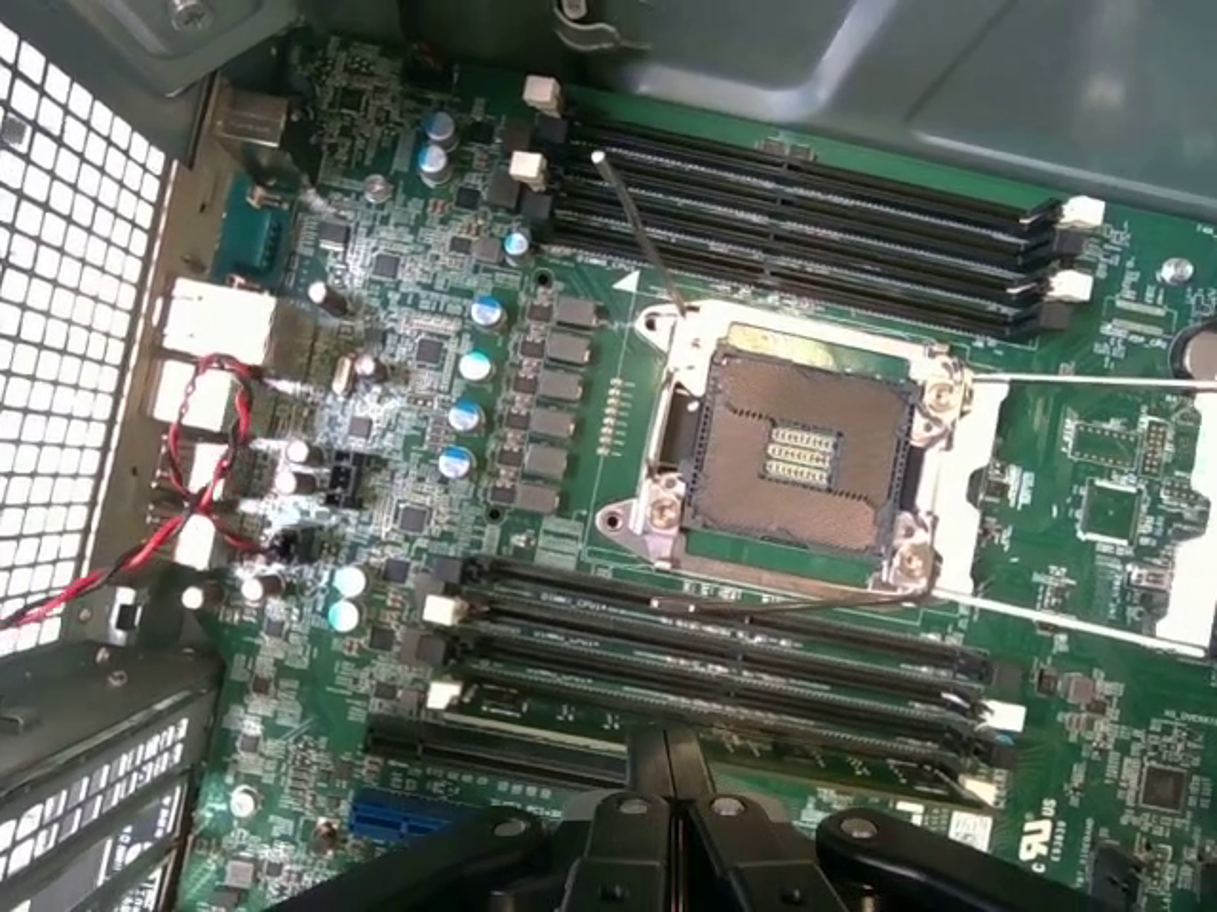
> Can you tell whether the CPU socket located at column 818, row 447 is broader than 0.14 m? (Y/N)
N
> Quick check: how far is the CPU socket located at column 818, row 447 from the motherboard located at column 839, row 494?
0.015 m
